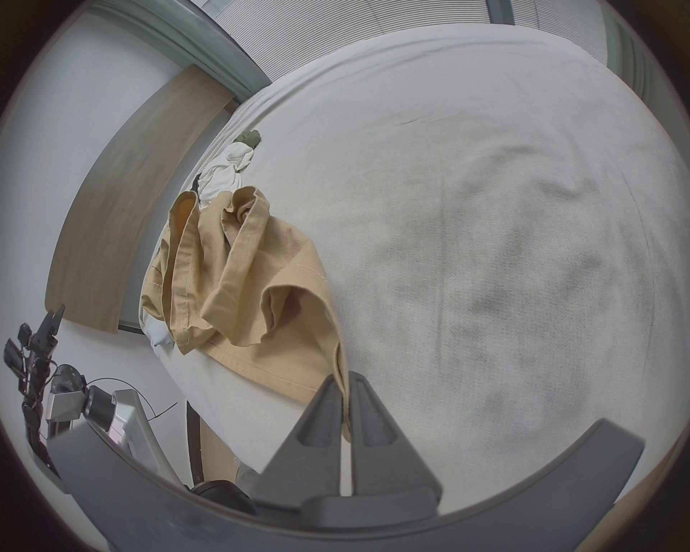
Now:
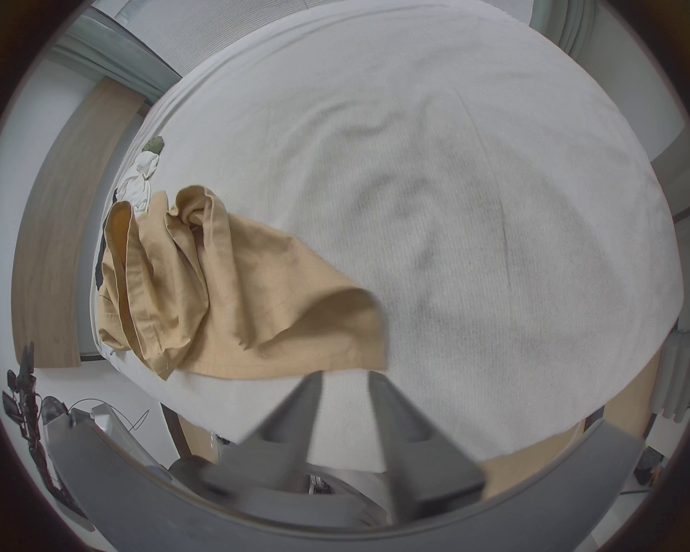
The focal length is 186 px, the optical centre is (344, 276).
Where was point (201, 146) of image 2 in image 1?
[318, 148]
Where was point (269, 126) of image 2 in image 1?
[429, 146]
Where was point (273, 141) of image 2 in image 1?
[442, 167]
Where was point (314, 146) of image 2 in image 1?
[507, 191]
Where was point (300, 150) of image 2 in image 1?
[488, 190]
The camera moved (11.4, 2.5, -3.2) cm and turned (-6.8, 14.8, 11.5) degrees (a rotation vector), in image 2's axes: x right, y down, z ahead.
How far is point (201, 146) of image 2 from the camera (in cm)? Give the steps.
Same point in image 1: (318, 148)
Lens distortion: too large to triangulate
Estimated depth ≈ 23.2 cm
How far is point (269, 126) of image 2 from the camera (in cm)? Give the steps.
Same point in image 1: (429, 146)
Lens distortion: too large to triangulate
Estimated depth ≈ 18.9 cm
